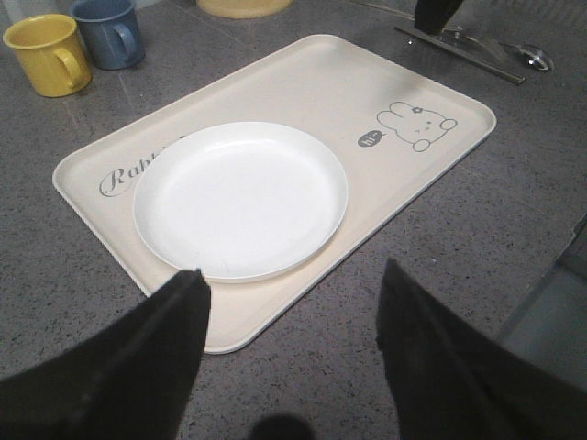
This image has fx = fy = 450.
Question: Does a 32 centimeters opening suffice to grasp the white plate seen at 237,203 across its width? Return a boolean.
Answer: True

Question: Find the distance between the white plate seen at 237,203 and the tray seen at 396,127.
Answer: 19.0 centimeters

